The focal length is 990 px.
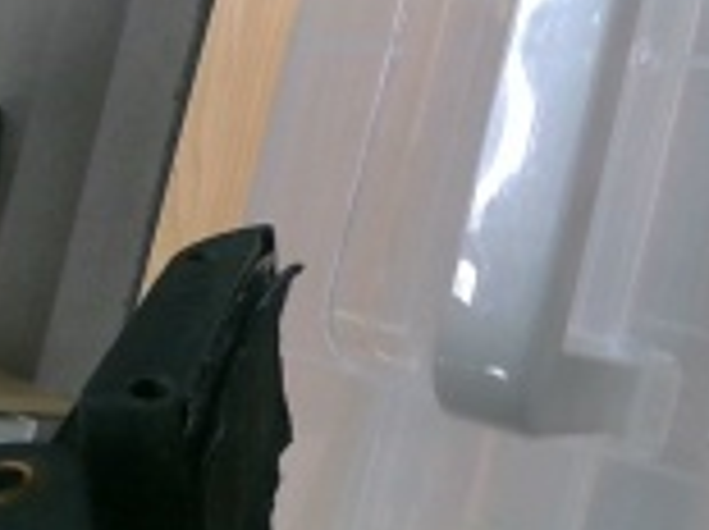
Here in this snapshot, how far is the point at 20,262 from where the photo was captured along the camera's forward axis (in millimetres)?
1726

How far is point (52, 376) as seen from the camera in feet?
5.254

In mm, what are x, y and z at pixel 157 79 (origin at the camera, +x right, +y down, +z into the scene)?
(-306, -292, 1563)

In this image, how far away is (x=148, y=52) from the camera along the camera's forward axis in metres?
1.589

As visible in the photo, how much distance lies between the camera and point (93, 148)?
164.4 centimetres

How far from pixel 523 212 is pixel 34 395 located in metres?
1.519

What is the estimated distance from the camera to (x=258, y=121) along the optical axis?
0.492 meters

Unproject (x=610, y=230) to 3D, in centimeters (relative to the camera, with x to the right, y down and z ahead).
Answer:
(9.2, -1.3, 35.2)

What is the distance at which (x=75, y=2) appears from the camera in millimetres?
1772

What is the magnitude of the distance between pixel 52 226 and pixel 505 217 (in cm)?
165.3

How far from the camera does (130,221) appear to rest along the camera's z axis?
5.070ft

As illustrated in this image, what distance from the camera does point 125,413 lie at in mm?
74

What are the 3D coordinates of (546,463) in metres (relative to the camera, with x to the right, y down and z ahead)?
(0.069, 0.071, 0.352)

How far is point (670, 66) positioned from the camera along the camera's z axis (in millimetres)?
348

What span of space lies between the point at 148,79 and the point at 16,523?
1.570m

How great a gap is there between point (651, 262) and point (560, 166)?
0.794 feet

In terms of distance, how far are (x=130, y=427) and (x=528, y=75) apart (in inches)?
2.54

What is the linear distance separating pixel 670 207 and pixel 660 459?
86mm
